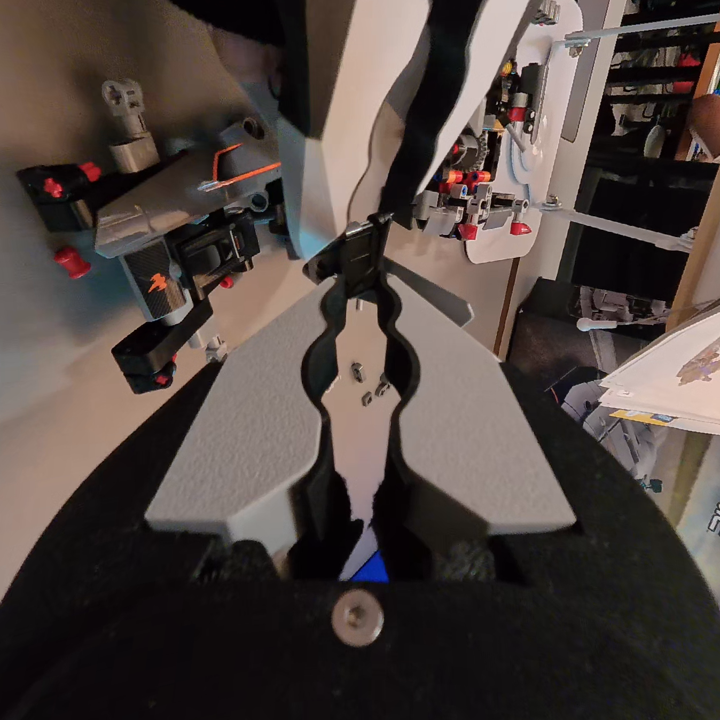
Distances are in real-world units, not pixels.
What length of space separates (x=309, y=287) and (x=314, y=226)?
94 millimetres

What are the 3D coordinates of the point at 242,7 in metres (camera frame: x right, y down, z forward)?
(-0.026, -0.079, 0.088)

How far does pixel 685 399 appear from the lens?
14.01 inches

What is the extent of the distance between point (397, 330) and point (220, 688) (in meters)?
0.07

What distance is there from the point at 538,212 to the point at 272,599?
47.8 centimetres

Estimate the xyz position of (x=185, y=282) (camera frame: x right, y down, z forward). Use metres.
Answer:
(-0.057, -0.027, 0.139)

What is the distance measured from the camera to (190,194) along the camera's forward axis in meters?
0.13

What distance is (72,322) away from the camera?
149 millimetres

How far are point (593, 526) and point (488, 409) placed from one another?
0.03 m

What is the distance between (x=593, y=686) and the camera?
0.158ft

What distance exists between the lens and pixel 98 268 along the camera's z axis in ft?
0.48

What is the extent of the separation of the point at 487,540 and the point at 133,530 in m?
0.05

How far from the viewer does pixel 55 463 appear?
16.2cm

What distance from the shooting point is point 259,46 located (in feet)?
0.35

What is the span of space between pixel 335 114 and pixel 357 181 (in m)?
0.03

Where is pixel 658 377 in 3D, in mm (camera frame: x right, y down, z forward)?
(229, 10, 332)

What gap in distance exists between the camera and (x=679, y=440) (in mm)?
443

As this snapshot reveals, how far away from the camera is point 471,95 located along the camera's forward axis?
0.14 meters
